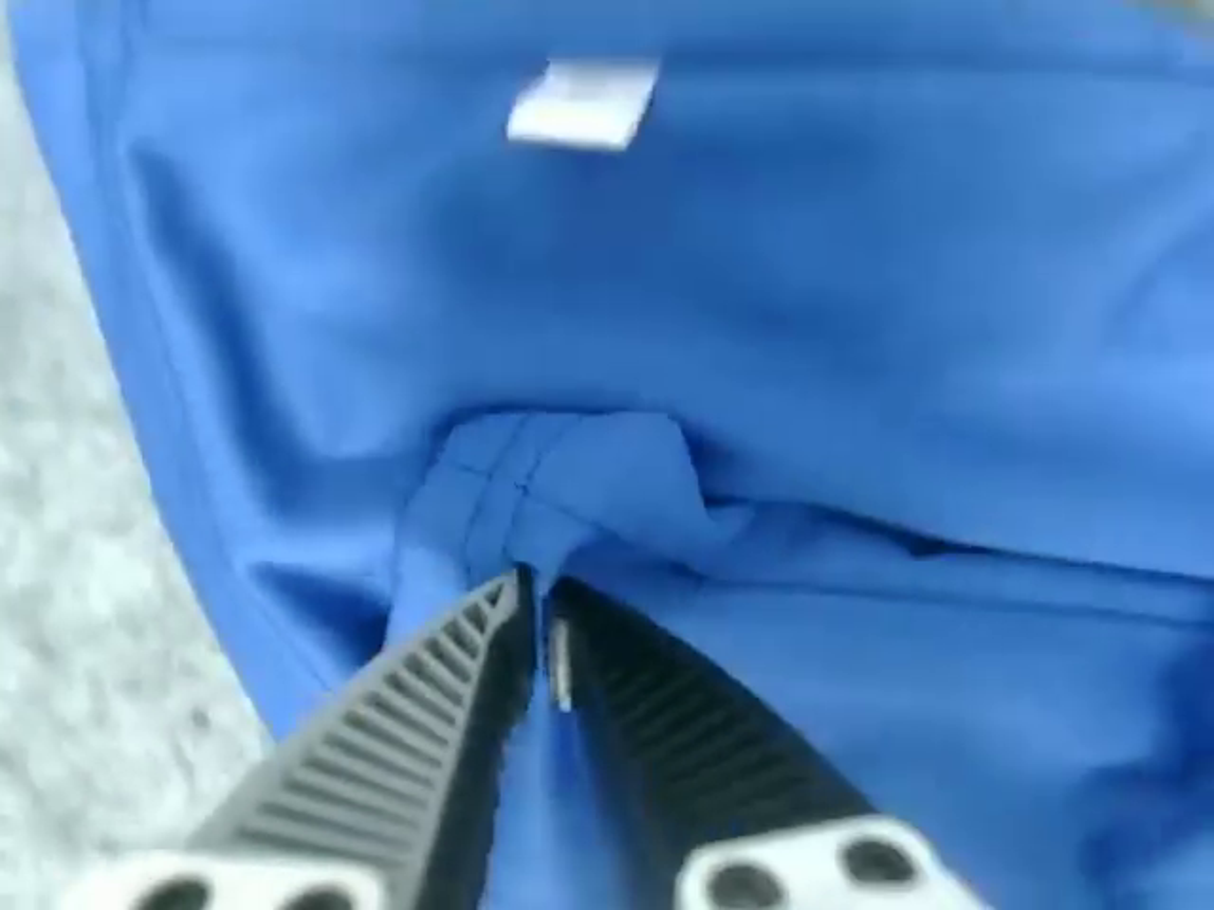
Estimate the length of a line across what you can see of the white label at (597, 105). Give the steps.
Physical span ≈ 1.7 cm
Endpoints: (513, 105), (649, 105)
Span in the image = 649 − 513 = 136 px
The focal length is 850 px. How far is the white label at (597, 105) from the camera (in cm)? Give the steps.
Distance from the camera = focal length × physical span / span in the image = 850 × 1.7 / 136 = 10.6 cm
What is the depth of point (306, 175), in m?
0.111
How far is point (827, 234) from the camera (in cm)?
11.5
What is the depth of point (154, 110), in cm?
10.6
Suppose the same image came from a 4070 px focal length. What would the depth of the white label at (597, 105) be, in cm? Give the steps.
Distance from the camera = focal length × physical span / span in the image = 4070 × 1.7 / 136 = 50.9 cm
